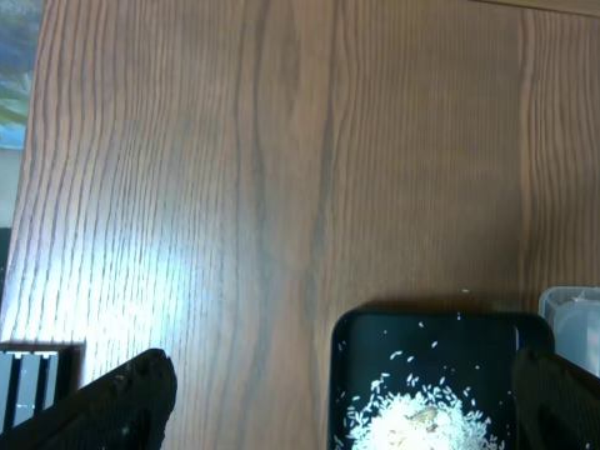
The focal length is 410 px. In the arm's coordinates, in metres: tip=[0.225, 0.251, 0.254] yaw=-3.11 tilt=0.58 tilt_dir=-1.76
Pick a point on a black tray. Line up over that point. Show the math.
Black tray: pixel (480, 339)
Where the gripper would land: (296, 297)
Error right in the picture ≈ 0.167 m
Error up in the picture ≈ -0.038 m
Picture right, in the arm's axes = (cos(yaw), sin(yaw)) = (cos(-3.11), sin(-3.11)) = (-1.000, -0.032)
Picture up, in the arm's axes = (-sin(yaw), cos(yaw)) = (0.032, -1.000)
Move = error right × picture right + error up × picture up = 0.167 × (-1.000, -0.032) + (-0.038) × (0.032, -1.000) = (-0.168, 0.033) m
Goal = tip + move = (0.225, 0.251) + (-0.168, 0.033) = (0.057, 0.284) m
Distance to move = √((-0.168)² + 0.033²) = 0.171 m
Lined up before the move (within 0.02 m)? 0.171 ≥ 0.02, so no
